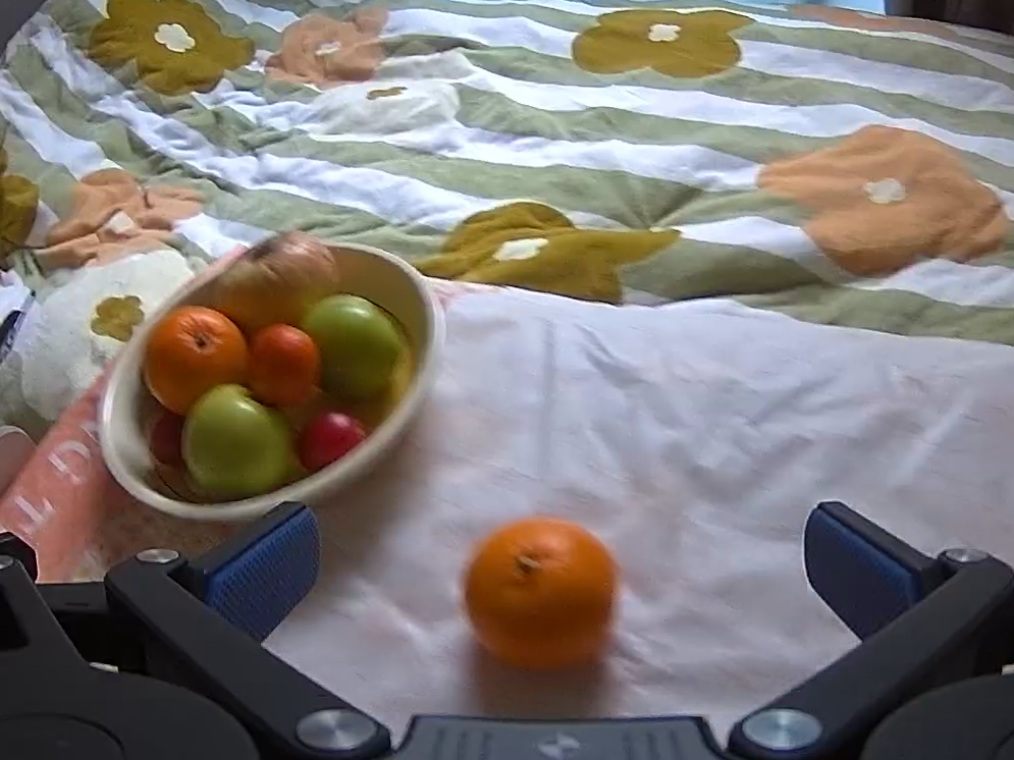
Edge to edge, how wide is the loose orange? 57 mm
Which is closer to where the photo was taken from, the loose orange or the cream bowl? the loose orange
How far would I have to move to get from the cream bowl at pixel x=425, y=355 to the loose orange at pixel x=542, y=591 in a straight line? 155 mm
